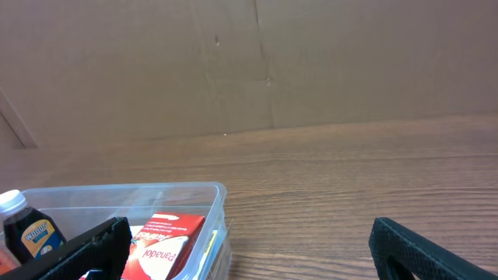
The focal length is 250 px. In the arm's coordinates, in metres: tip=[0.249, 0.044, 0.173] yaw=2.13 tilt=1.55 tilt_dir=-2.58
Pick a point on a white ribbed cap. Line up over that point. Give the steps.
White ribbed cap: at (12, 199)
Spot straight below the gripper: below the image
Error right in the image ≈ -0.314 m
Error up in the image ≈ 0.180 m
Image right, in the arm's axes = (cos(yaw), sin(yaw)) = (cos(2.13), sin(2.13)) = (-0.531, 0.848)
Image up, in the arm's axes = (-sin(yaw), cos(yaw)) = (-0.848, -0.531)
Move = error right × image right + error up × image up = -0.314 × (-0.531, 0.848) + 0.180 × (-0.848, -0.531) = (0.014, -0.362) m
New position = tip + move = (0.249, 0.044) + (0.014, -0.362) = (0.263, -0.318) m
Length of the move = √(0.014² + (-0.362)²) = 0.362 m
Lined up before moving (within 0.02 m)? 0.362 ≥ 0.02, so no
